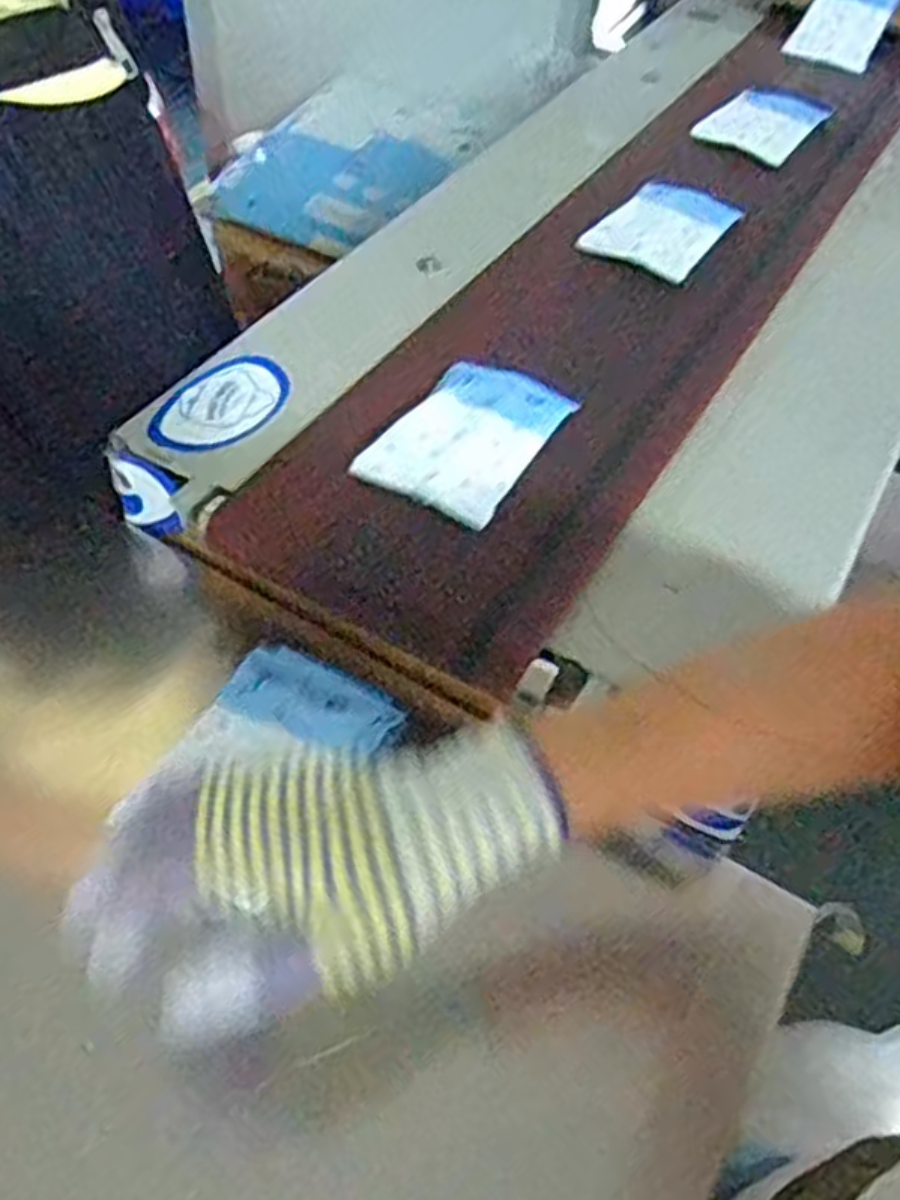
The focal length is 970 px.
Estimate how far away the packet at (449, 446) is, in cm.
58.5
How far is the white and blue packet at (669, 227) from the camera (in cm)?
76.5
